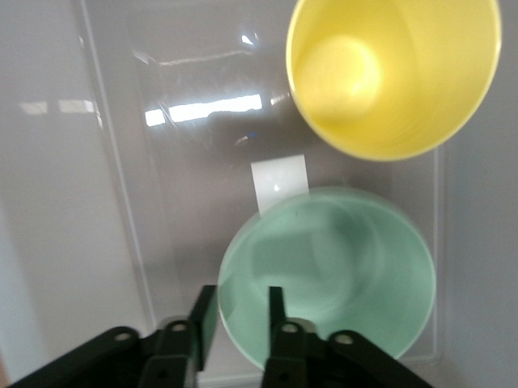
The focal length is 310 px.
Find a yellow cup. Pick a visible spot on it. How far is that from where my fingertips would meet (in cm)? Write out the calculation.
Where the fingertips would meet: at (241, 315), depth ≈ 16.4 cm
Yellow cup: at (388, 73), depth ≈ 18.3 cm
Forward = object depth − fingertip depth = 18.3 − 16.4 = 1.9 cm
Right of the fingertips ≈ 8.5 cm
Down from the fingertips ≈ -13.5 cm
Straight-line distance = √(forward² + right² + down²) = √(1.9² + 8.5² + (-13.5)²) = 16.1 cm
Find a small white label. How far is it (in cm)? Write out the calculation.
Location: (279, 183)
Opposite edges: (255, 189), (307, 180)
Size in the image = √((307 − 255)² + (189 − 180)²) = 53 px
True size ≈ 3.5 cm
Distance from the camera = focal length × true size / size in the image = 310 × 3.5 / 53 = 20.5 cm
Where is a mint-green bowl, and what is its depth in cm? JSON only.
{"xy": [339, 267], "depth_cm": 22.3}
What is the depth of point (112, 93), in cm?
19.5
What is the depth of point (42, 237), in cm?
21.3
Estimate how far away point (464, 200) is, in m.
0.21
